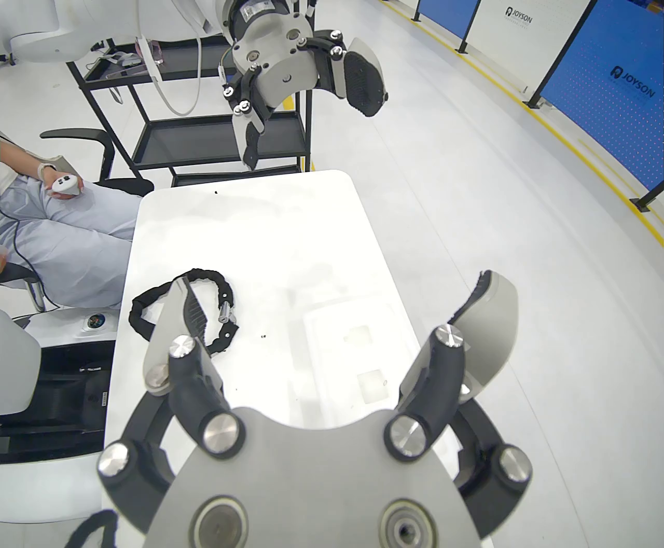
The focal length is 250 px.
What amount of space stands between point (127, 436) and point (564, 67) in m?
3.658

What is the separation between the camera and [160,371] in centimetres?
8.2

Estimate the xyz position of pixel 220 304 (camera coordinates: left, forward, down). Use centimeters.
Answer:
(21.6, 50.4, 8.4)

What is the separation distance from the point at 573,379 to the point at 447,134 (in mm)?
1889

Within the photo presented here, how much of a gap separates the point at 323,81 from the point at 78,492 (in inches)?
39.80

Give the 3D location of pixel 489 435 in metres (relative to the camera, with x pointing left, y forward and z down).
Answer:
(-0.052, 0.075, 0.055)

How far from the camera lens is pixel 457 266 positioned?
53.30 inches

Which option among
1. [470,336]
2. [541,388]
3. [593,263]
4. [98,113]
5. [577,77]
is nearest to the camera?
[470,336]

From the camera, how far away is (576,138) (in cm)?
218.0

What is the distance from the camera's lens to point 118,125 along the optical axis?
184.5 cm

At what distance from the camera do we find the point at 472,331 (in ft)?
0.266

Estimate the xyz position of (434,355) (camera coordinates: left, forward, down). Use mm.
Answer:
(-35, 79, 30)

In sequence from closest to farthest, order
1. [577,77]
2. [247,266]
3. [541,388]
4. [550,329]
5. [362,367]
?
[362,367]
[247,266]
[541,388]
[550,329]
[577,77]

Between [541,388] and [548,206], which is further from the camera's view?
[548,206]

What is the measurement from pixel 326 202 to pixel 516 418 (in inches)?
46.56

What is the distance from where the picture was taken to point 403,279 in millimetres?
1300

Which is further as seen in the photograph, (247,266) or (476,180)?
(476,180)

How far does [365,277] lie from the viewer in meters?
0.580

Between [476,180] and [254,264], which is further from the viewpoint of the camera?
[476,180]

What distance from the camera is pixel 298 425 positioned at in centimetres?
42.5

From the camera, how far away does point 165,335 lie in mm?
93

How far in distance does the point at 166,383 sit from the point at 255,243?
0.551m

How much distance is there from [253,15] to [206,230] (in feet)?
1.623
